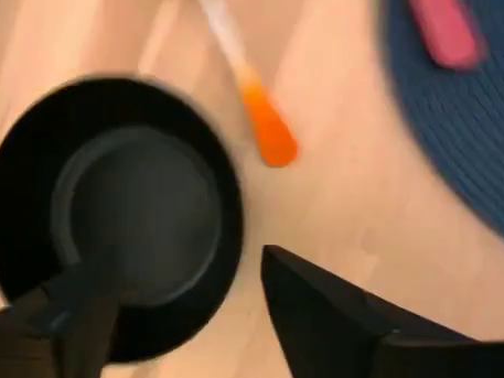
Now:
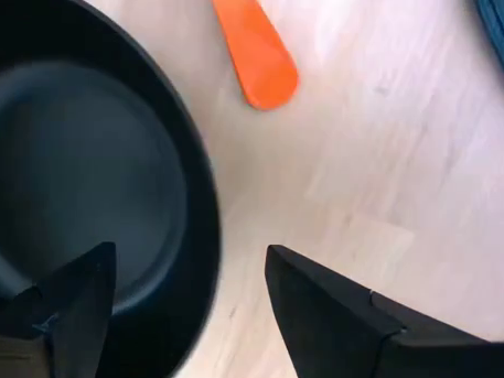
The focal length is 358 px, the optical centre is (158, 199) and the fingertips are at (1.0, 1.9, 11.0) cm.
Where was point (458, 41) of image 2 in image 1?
[398, 130]
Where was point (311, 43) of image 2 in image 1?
[306, 128]
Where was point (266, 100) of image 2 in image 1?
[275, 160]
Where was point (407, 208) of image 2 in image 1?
[373, 239]
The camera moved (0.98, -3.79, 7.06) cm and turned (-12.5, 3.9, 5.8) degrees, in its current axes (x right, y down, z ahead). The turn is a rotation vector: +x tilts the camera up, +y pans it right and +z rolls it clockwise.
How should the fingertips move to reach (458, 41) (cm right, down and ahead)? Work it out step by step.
In image 1: (398, 130)
Lens distortion: small
Without the rotation = (398, 130) rotated by (12.5, -3.9, -5.8) degrees = (368, 25)
Parallax in x = 368 - 458 = -90 px
Pixels from centre = 368 - 158 = 210 px
Depth = (focal length × move right - pixels from centre × move ahead) / parallax = (358 × 0.98 - 210 × 7.06) / (-90) = (350.84 - 1482.6) / (-90) = -1131.76 / (-90) = 12.6 cm
Right of the camera ≈ 10.7 cm
Down from the camera ≈ -5.7 cm
Offset = (right, down, depth) - fingertips = (10.7, -5.7, 12.6) - (1.0, 1.9, 11.0) = (9.7, -7.6, 1.6) cm
Is that point where the fingertips would close? no
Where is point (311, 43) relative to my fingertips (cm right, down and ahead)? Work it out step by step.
In image 1: (306, 128)
Lens distortion: small
Without the rotation = (306, 128) rotated by (12.5, -3.9, -5.8) degrees = (276, 30)
Parallax in x = 276 - 311 = -35 px
Pixels from centre = 276 - 158 = 118 px
Depth = (focal length × move right - pixels from centre × move ahead) / parallax = (358 × 0.98 - 118 × 7.06) / (-35) = (350.84 - 833.08) / (-35) = -482.24 / (-35) = 13.8 cm
Right of the camera = (x - centre x) × depth / focal length = (311 - 158) × 13.8 / 358 = 5.9 cm
Down from the camera = (y - centre y) × depth / focal length = (43 - 199) × 13.8 / 358 = -6.0 cm
Offset = (right, down, depth) - fingertips = (5.9, -6.0, 13.8) - (1.0, 1.9, 11.0) = (4.9, -7.9, 2.8) cm
Is that point where the fingertips would close? no
